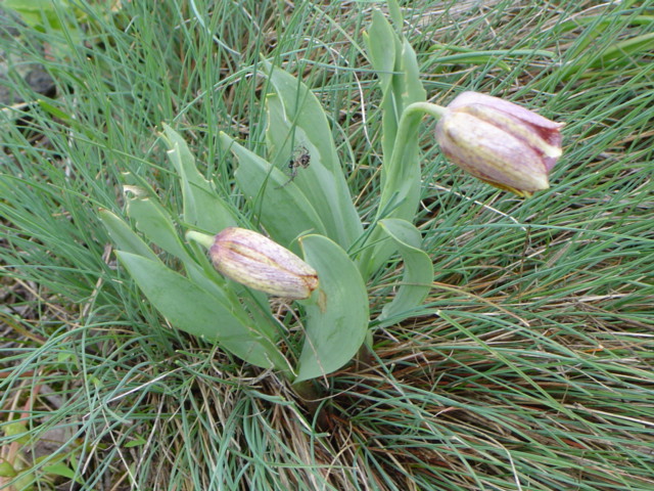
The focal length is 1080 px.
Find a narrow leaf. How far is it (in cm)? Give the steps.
Position in the image: (321, 148)
Edges: (268, 64), (349, 244)
Span in the image = √((349 - 268)² + (244 - 64)²) = 197 px
Physical span ≈ 6.4 cm
Depth = focal length × physical span / span in the image = 1080 × 6.4 / 197 = 35.1 cm
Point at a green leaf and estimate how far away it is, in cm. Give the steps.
Position in the image: (394, 132)
Edges: (372, 273), (399, 9)
Span in the image = √((399 - 372)² + (273 - 9)²) = 265 px
Physical span ≈ 8.0 cm
Depth = focal length × physical span / span in the image = 1080 × 8.0 / 265 = 32.6 cm
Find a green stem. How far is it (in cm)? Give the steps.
Position in the image: (398, 182)
Edges: (367, 276), (424, 102)
Span in the image = √((424 - 367)² + (276 - 102)²) = 183 px
Physical span ≈ 5.5 cm
Depth = focal length × physical span / span in the image = 1080 × 5.5 / 183 = 32.5 cm
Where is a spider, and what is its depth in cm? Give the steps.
Position in the image: (297, 162)
Edges: (283, 186), (306, 147)
Span in the image = √((306 - 283)² + (186 - 147)²) = 45 px
Physical span ≈ 1.4 cm
Depth = focal length × physical span / span in the image = 1080 × 1.4 / 45 = 33.6 cm
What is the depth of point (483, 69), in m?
0.455
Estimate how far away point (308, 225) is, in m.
0.348
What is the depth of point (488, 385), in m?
0.379
